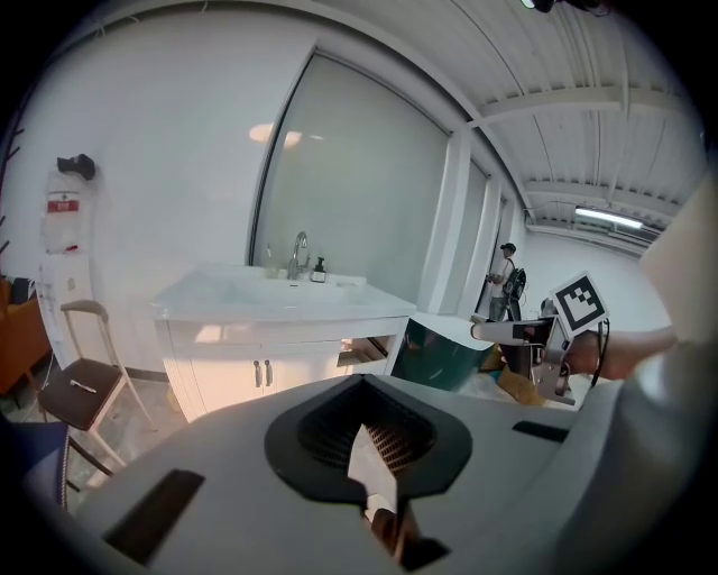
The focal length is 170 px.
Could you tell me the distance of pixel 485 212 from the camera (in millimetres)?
2027

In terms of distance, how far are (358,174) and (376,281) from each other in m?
0.851

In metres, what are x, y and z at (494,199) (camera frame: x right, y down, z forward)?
(1.959, -1.282, 1.920)

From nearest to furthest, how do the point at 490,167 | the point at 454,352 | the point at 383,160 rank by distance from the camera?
1. the point at 454,352
2. the point at 383,160
3. the point at 490,167

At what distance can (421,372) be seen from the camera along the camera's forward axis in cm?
105.2

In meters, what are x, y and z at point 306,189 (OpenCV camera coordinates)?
(-0.341, -0.633, 0.979)

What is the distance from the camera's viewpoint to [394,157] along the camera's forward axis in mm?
1204

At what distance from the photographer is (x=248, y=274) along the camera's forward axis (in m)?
0.779

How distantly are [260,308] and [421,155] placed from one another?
180.9cm

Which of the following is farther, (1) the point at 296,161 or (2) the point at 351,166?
(2) the point at 351,166

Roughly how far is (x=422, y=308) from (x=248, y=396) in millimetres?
1616

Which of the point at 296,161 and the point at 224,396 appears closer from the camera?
the point at 224,396

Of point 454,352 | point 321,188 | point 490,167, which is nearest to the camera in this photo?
point 454,352

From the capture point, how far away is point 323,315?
1.809 ft

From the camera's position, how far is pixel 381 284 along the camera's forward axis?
1458 mm

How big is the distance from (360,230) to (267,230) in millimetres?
651

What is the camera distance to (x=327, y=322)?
57.8cm

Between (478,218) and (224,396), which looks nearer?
(224,396)

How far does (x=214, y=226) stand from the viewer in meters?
0.666

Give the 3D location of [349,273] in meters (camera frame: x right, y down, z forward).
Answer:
(-0.078, -0.104, 1.278)

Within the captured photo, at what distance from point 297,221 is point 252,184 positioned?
1.168 feet

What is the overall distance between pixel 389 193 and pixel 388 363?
1.249 metres

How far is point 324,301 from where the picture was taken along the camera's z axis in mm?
943
